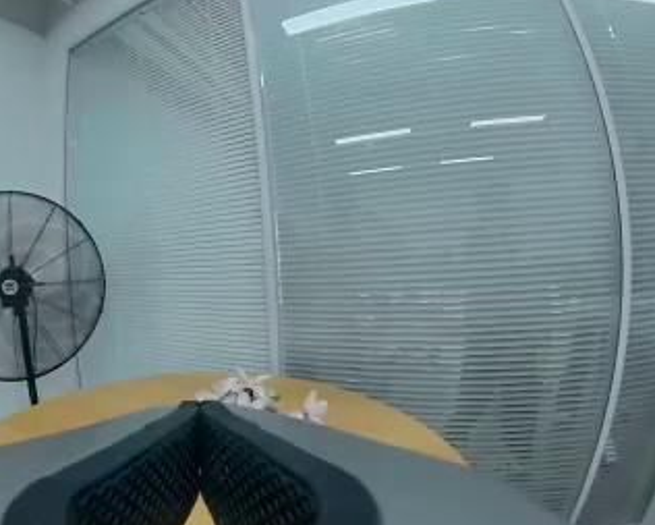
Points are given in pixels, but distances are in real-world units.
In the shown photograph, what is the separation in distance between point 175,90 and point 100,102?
1.500 feet

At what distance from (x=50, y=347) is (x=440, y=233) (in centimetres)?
147.3

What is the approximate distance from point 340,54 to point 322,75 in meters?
0.093

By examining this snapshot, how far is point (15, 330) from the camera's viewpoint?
0.815 meters

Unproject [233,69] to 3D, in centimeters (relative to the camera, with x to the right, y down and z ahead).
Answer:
(-29.4, -70.5, 98.8)

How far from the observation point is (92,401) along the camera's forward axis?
613 millimetres

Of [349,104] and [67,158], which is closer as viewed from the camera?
[349,104]

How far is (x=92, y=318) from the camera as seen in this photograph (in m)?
1.001

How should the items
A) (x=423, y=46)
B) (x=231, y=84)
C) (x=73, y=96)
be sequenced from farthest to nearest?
1. (x=73, y=96)
2. (x=231, y=84)
3. (x=423, y=46)

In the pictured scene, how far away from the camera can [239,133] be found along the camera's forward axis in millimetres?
1002

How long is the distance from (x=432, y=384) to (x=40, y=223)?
4.892 feet

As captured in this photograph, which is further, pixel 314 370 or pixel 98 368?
pixel 98 368

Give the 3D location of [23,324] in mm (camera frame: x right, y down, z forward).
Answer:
(-1163, 279, 830)

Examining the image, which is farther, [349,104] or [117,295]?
[117,295]

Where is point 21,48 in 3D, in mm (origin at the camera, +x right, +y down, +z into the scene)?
(-1576, -1254, 943)

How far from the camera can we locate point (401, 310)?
0.964 m

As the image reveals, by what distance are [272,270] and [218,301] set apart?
0.764 feet

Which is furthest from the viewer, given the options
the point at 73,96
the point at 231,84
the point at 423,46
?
the point at 73,96

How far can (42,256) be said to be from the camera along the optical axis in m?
0.864

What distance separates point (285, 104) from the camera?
973 mm

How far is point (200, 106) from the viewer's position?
1.016m

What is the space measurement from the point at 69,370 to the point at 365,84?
5.922 feet

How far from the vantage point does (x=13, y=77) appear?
918mm
